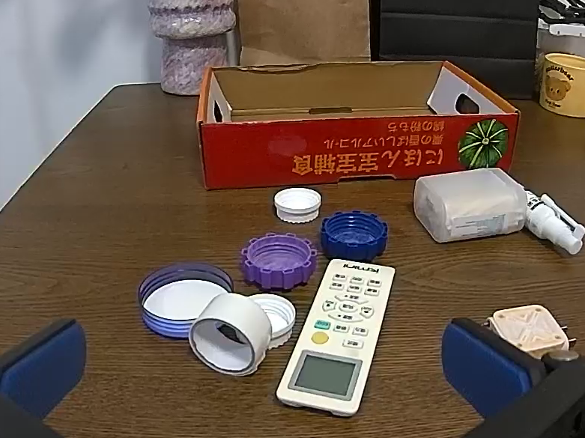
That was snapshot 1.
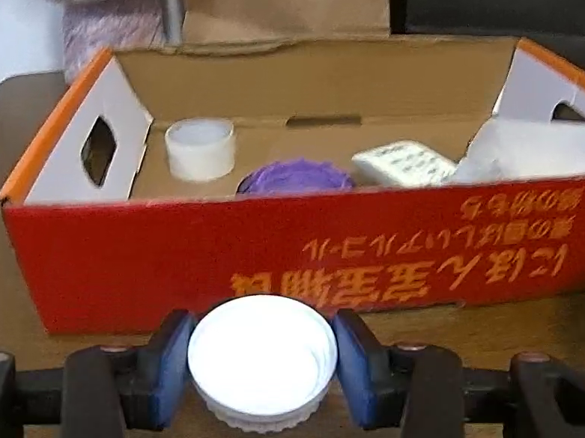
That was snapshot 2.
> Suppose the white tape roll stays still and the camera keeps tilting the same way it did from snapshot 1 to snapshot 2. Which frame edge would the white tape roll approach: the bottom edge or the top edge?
the top edge
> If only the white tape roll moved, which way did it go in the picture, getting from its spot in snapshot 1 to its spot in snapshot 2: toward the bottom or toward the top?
toward the top
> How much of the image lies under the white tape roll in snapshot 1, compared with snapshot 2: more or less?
less
